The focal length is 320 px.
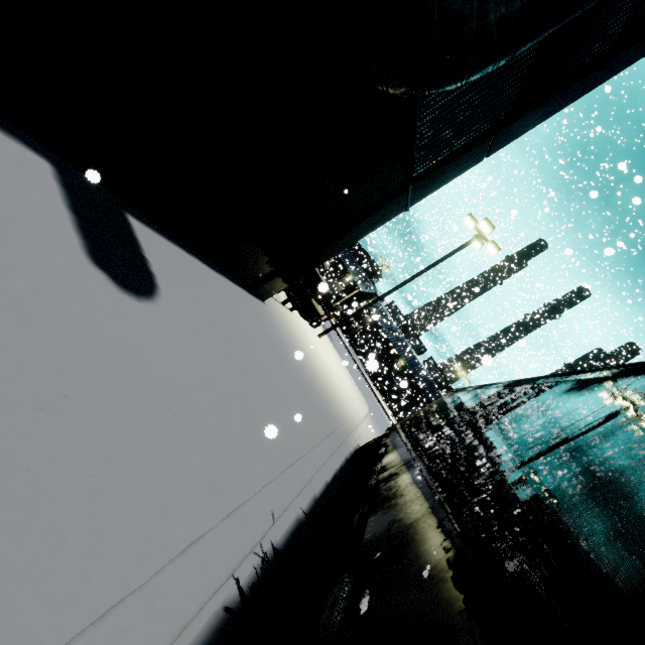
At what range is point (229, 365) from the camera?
4.71 meters

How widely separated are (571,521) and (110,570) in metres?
2.31

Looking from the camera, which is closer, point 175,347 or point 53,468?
point 53,468

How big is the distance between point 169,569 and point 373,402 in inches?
1102

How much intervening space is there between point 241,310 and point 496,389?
5.22m

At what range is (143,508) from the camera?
2170 millimetres

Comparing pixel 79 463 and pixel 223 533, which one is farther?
pixel 223 533

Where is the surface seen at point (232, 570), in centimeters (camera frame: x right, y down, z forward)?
(-70, 194, 252)

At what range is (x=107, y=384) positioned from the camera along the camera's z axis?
8.19 ft

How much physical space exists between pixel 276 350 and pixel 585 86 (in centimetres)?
1033

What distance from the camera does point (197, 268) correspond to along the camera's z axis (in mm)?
5855

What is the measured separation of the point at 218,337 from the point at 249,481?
2.24 metres

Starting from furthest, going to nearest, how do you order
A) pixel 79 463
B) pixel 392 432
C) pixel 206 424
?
pixel 392 432
pixel 206 424
pixel 79 463

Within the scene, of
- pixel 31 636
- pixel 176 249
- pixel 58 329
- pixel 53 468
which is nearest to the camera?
pixel 31 636

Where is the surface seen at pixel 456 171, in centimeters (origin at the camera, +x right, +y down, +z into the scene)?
(359, -405, 867)

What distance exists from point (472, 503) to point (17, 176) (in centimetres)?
450

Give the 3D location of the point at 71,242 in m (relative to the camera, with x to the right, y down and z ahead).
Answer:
(-2.39, -0.76, 3.06)

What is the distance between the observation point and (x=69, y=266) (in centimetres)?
285

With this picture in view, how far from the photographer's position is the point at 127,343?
2963 millimetres

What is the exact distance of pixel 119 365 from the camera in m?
2.71

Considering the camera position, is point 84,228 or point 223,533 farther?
point 84,228

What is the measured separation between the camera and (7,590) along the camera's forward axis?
4.50 ft

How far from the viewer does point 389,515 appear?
8.75 ft
